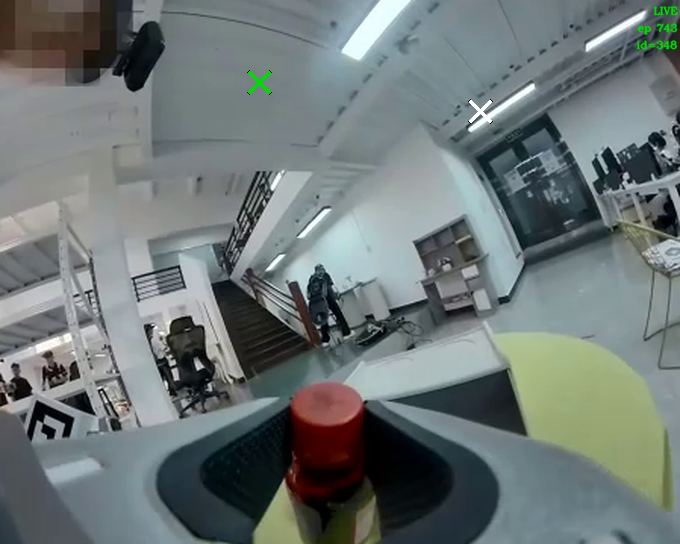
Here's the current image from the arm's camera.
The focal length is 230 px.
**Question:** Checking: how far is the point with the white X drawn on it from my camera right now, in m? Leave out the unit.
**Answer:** 2.95

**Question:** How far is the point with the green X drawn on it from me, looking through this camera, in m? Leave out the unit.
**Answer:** 1.67

